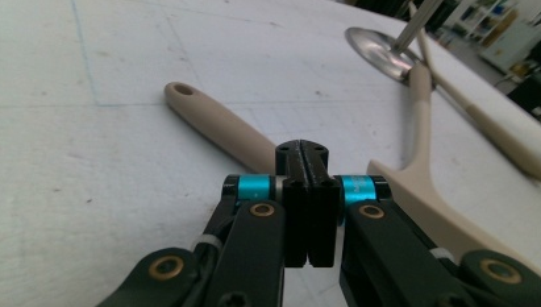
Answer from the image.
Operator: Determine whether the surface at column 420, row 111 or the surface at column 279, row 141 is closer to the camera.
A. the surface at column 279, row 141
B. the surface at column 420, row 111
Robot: A.
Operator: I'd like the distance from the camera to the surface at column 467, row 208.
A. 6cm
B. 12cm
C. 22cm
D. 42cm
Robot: C.
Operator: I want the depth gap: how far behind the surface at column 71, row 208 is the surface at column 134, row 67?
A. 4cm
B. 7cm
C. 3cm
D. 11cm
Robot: B.
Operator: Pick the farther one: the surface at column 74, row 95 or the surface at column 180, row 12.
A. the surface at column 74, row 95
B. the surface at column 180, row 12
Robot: B.
